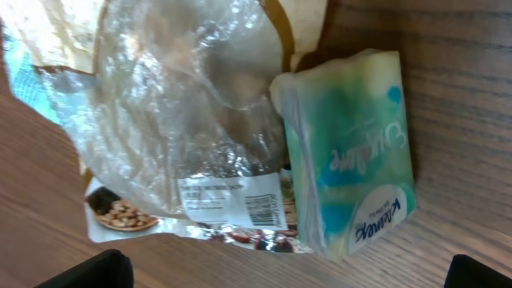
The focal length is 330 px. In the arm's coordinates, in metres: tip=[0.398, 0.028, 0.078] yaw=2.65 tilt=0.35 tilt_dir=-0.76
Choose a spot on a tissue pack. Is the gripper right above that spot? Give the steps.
Tissue pack: at (349, 154)
Where the gripper would land: (311, 213)
Error right in the image ≈ 0.011 m
Error up in the image ≈ 0.022 m
Image right, in the arm's axes = (cos(yaw), sin(yaw)) = (cos(2.65), sin(2.65)) = (-0.882, 0.472)
Image up, in the arm's axes = (-sin(yaw), cos(yaw)) = (-0.472, -0.882)
Move = error right * image right + error up * image up = 0.011 * (-0.882, 0.472) + 0.022 * (-0.472, -0.882) = (-0.020, -0.014) m
New position = tip + move = (0.398, 0.028) + (-0.020, -0.014) = (0.378, 0.014) m
Distance to move = sqrt((-0.020)^2 + (-0.014)^2) = 0.024 m
Lined up (within 0.02 m)? 0.024 >= 0.02, so no
